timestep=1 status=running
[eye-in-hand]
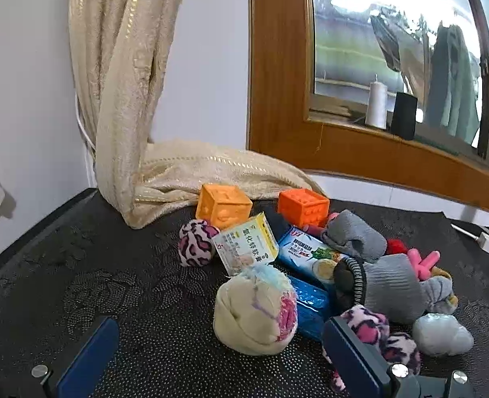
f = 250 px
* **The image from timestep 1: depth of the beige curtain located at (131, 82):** 261 millimetres
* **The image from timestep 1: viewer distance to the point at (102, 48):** 287 millimetres
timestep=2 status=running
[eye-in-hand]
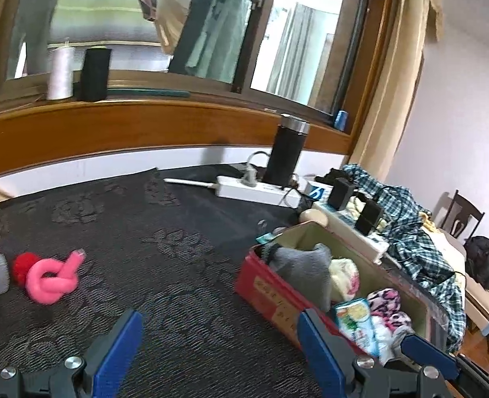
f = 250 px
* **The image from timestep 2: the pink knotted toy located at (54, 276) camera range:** 200 millimetres
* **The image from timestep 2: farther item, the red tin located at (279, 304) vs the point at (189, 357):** The red tin located at (279, 304)
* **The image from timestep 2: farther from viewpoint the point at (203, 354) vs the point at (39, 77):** The point at (39, 77)
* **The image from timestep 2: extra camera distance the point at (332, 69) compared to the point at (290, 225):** 700 millimetres
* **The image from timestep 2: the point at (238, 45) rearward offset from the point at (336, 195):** 193 millimetres
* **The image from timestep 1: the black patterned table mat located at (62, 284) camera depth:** 212 millimetres
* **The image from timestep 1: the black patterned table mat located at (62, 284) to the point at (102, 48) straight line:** 344 millimetres
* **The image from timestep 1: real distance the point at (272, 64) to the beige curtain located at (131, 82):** 285 millimetres
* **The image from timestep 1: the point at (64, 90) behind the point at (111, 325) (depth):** 309 millimetres
